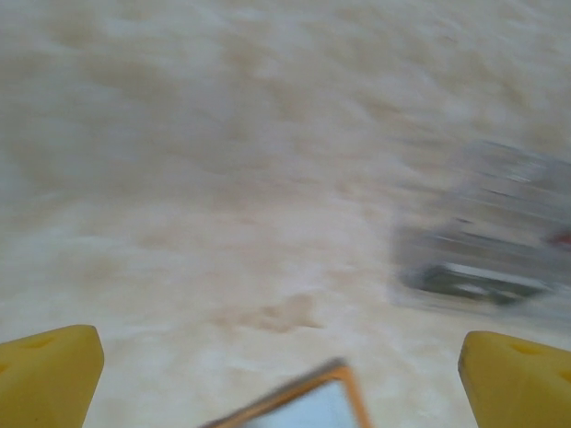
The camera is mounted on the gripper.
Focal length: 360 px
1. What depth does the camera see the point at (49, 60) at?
The camera is 10.5 inches from the point at (49, 60).
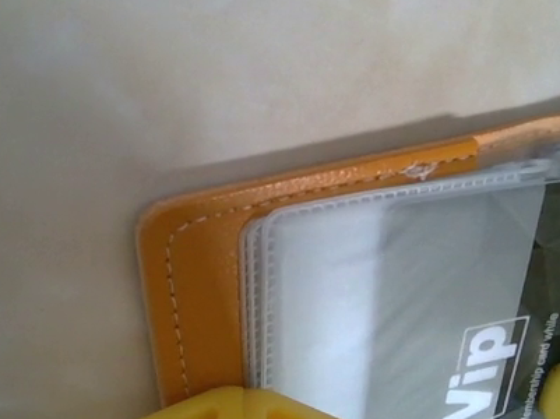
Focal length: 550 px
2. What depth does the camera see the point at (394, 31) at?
The camera is 3.3 inches from the point at (394, 31).
